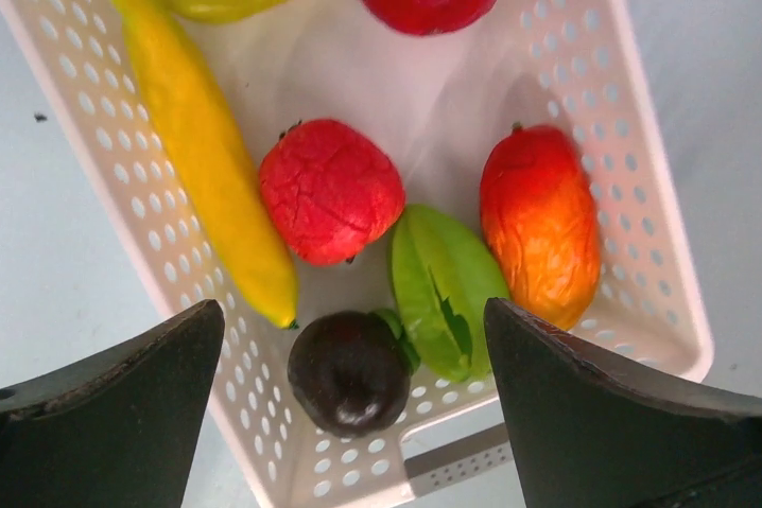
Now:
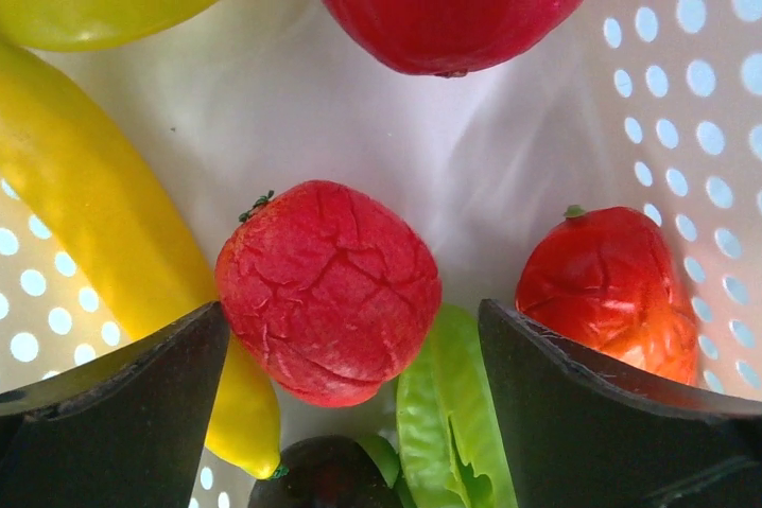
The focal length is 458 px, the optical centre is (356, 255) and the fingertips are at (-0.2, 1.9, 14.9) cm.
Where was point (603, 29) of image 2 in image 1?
[520, 20]
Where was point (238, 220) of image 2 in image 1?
[279, 137]
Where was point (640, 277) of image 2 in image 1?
[555, 163]
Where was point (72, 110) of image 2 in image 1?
[195, 61]
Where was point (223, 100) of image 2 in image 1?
[281, 67]
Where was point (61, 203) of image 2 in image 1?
[180, 119]
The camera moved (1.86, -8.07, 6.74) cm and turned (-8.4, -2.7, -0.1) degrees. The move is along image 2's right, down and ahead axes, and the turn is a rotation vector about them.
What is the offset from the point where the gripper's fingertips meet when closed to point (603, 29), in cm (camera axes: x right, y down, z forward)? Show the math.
Match in image 1: (520, 20)
Lens distortion: small
With the camera's turn undone = (520, 20) rotated by (8.4, 2.7, 0.1) degrees = (562, -78)
Parallax in y = -78 - 29 = -107 px
Pixels from centre = -78 - 255 = -333 px
Depth = (focal length * move down - pixels from centre * move ahead) / parallax = (458 * (-8.07) - (-333) * 6.74) / (-107) = (-3696.06 - (-2244.42)) / (-107) = -1451.64 / (-107) = 13.6 cm
Right of the camera = (x - centre x) * depth / focal length = (603 - 356) * 13.6 / 458 = 7.3 cm
Down from the camera = (y - centre y) * depth / focal length = (29 - 255) * 13.6 / 458 = -6.7 cm
Offset = (right, down, depth) - fingertips = (7.3, -6.7, 13.6) - (-0.2, 1.9, 14.9) = (7.5, -8.6, -1.3) cm
If I closed now, would that point be between the fingertips? no
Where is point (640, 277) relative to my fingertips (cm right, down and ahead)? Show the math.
Match in image 1: (555, 163)
Lens distortion: small
With the camera's turn undone = (555, 163) rotated by (8.4, 2.7, 0.1) degrees = (591, 88)
Parallax in y = 88 - 277 = -189 px
Pixels from centre = 88 - 255 = -167 px
Depth = (focal length * move down - pixels from centre * move ahead) / parallax = (458 * (-8.07) - (-167) * 6.74) / (-189) = (-3696.06 - (-1125.58)) / (-189) = -2570.48 / (-189) = 13.6 cm
Right of the camera = (x - centre x) * depth / focal length = (640 - 356) * 13.6 / 458 = 8.4 cm
Down from the camera = (y - centre y) * depth / focal length = (277 - 255) * 13.6 / 458 = 0.7 cm
Offset = (right, down, depth) - fingertips = (8.4, 0.7, 13.6) - (-0.2, 1.9, 14.9) = (8.6, -1.2, -1.3) cm
If I closed now, would that point be between the fingertips? no
